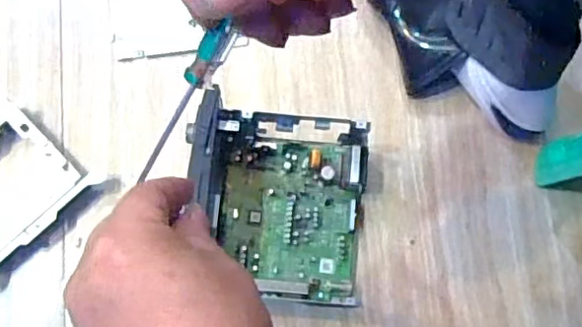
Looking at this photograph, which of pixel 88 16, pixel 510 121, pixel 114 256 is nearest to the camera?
pixel 114 256

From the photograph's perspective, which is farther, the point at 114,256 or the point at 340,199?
the point at 340,199

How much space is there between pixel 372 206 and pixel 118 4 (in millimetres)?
392

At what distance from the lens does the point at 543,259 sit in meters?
0.674

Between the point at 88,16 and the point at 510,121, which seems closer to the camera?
the point at 510,121

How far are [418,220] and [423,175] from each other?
2.03 inches

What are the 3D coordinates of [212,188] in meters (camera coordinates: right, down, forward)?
(-0.078, 0.025, 0.609)

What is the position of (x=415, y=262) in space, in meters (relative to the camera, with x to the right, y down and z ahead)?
(0.140, 0.111, 0.675)

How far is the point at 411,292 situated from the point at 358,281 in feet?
0.201

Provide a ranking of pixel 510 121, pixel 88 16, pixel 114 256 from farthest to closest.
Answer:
pixel 88 16 → pixel 510 121 → pixel 114 256

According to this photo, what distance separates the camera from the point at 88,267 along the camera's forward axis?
0.239 m

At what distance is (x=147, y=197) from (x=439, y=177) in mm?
490

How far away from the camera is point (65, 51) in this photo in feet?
2.419

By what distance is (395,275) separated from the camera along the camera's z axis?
67.1 centimetres

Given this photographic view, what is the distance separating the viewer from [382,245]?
678 mm

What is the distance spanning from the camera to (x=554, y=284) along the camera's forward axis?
26.30 inches

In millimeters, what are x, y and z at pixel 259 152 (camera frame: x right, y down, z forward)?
(-34, -12, 677)

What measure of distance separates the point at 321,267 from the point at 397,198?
11.9 centimetres

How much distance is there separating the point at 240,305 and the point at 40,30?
613 millimetres

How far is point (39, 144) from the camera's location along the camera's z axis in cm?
68.6

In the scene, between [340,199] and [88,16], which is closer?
[340,199]

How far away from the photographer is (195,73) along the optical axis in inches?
10.34

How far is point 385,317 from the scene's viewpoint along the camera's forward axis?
66.4cm
